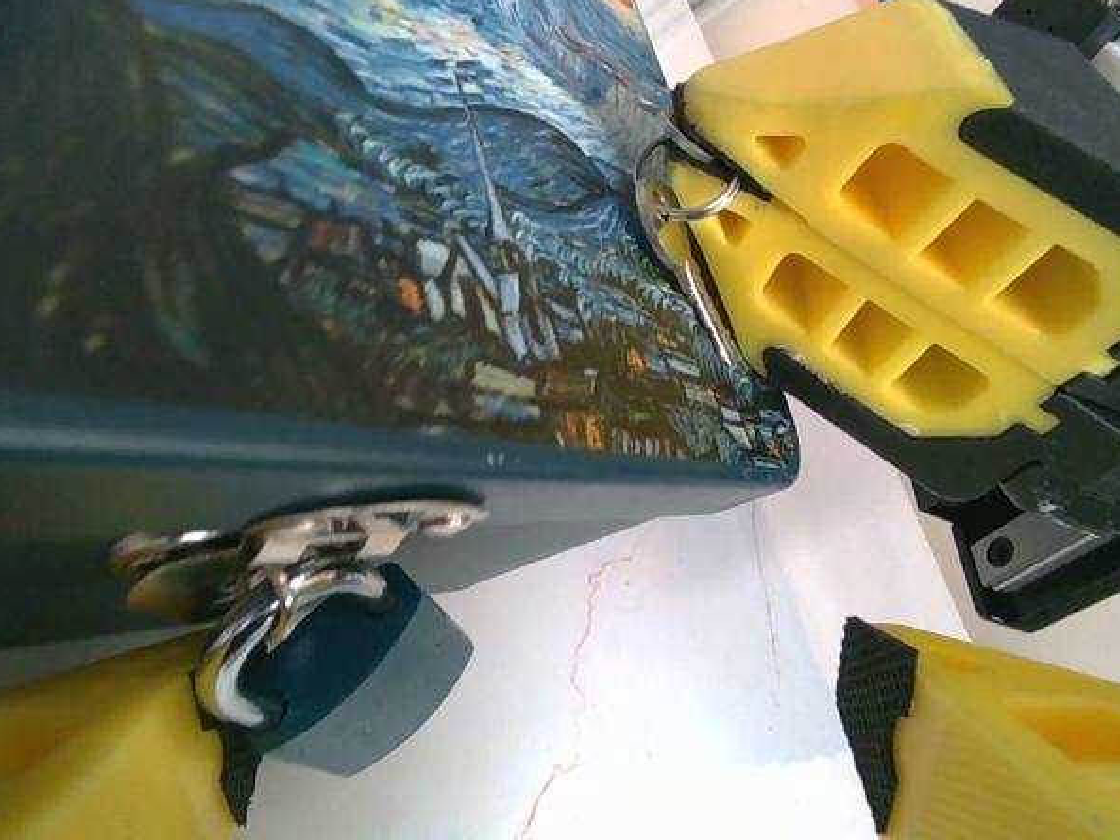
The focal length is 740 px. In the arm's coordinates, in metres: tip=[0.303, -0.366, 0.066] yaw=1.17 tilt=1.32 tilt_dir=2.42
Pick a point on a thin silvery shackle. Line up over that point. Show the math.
Thin silvery shackle: pixel (233, 667)
Where the gripper would land: (317, 728)
Error right in the image: about -0.036 m
Error up in the image: about -0.009 m (measured in the arm's xy plane; from this camera angle, the point appears above the landing spot)
Image right, in the arm's axes = (cos(yaw), sin(yaw)) = (cos(1.17), sin(1.17)) = (0.390, 0.921)
Image up, in the arm's axes = (-sin(yaw), cos(yaw)) = (-0.921, 0.390)
Move = error right * image right + error up * image up = -0.036 * (0.390, 0.921) + (-0.009) * (-0.921, 0.390) = (-0.006, -0.037) m
Target = tip + move = (0.303, -0.366) + (-0.006, -0.037) = (0.297, -0.403) m
Length of the move = sqrt((-0.006)^2 + (-0.037)^2) = 0.037 m
Already lined up (within 0.02 m)? 0.037 >= 0.02, so no
